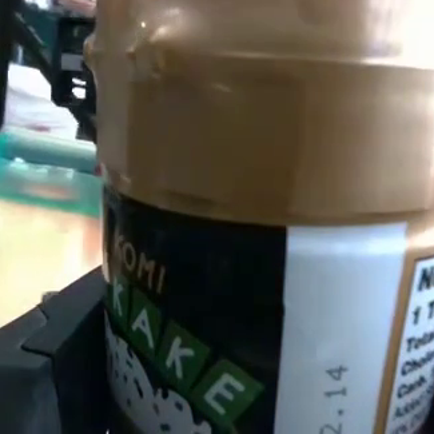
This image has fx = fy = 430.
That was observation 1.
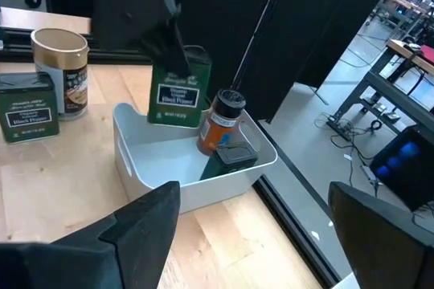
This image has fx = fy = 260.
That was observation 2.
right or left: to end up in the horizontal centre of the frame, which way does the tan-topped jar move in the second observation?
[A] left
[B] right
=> B
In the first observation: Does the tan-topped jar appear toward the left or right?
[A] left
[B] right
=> B
